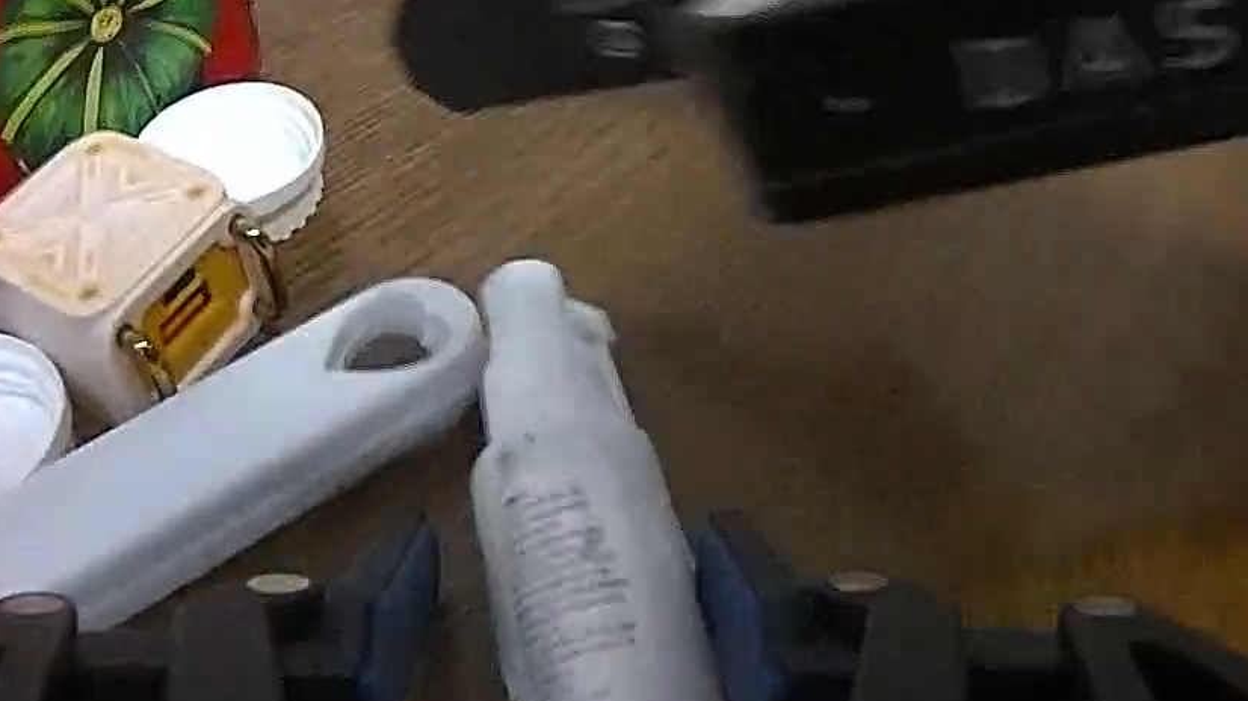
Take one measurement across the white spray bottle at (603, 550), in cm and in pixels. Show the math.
True span: about 2.5 cm
Opposite edges: (487, 571), (682, 536)
Span in the image = sqrt((682 - 487)^2 + (571 - 536)^2) = 198 px
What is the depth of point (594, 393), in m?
0.160
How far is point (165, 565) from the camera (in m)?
0.157
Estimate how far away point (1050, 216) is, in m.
0.231
